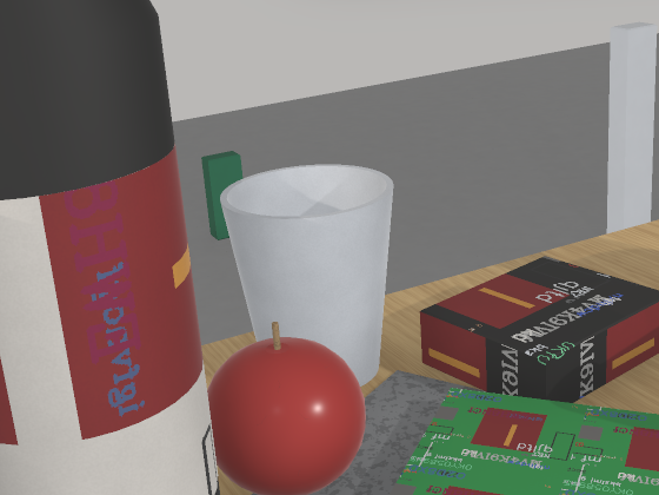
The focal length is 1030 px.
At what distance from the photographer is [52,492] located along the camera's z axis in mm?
280

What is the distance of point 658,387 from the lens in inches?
17.41

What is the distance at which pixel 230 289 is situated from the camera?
2.974 meters

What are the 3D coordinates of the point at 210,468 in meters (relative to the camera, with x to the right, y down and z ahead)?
(-0.037, 0.067, 0.315)

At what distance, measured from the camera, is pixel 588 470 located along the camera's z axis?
0.368 m

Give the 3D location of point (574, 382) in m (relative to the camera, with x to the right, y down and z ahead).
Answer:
(0.102, 0.056, 0.429)

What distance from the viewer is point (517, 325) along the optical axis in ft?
1.452

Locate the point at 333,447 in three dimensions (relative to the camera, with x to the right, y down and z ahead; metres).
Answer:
(0.001, 0.070, 0.362)

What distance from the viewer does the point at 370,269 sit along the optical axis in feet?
1.438

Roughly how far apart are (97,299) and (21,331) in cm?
2.1

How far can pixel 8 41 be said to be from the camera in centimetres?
23.9

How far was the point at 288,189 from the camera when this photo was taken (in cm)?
48.4

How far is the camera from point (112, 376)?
10.78 inches
